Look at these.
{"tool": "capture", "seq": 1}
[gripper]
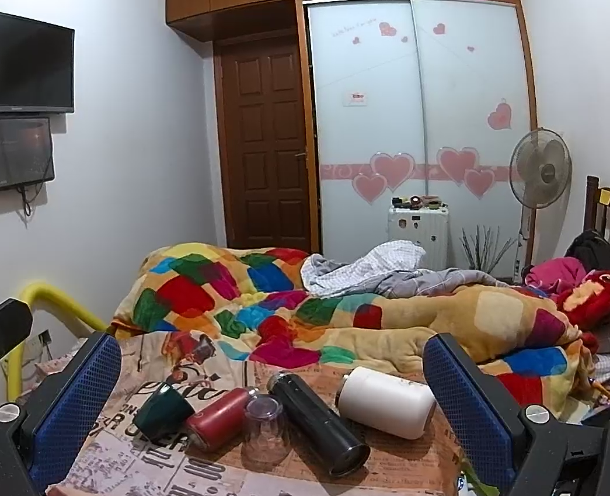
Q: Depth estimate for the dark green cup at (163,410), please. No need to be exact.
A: About 0.48 m from the camera.
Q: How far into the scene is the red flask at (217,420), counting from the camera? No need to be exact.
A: Around 0.46 m.
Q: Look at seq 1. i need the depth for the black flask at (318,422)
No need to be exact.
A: I'd say 0.45 m.
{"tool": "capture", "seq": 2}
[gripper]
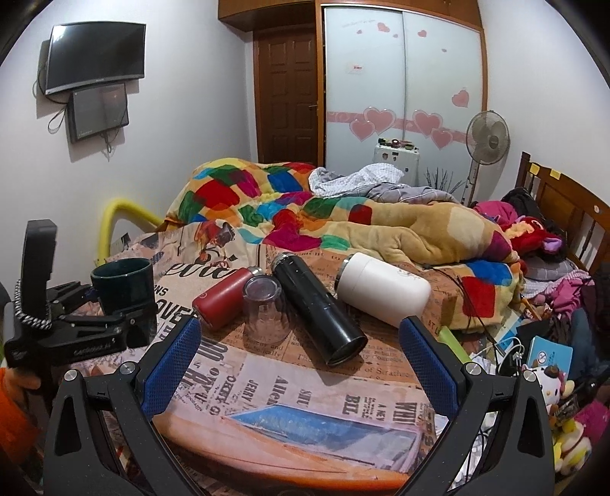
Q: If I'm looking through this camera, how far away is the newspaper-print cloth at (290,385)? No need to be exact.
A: Somewhere near 0.28 m.
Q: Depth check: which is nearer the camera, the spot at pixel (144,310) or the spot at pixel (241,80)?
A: The spot at pixel (144,310) is nearer.
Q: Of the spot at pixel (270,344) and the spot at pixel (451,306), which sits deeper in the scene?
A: Farther: the spot at pixel (451,306)
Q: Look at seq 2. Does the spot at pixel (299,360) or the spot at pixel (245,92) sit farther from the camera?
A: The farther one is the spot at pixel (245,92).
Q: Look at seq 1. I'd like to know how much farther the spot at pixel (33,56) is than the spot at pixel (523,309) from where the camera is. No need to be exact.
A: The spot at pixel (33,56) is 0.30 m farther back.
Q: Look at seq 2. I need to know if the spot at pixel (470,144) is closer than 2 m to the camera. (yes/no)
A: yes
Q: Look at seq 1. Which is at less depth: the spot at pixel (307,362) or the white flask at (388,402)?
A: The white flask at (388,402), I think.
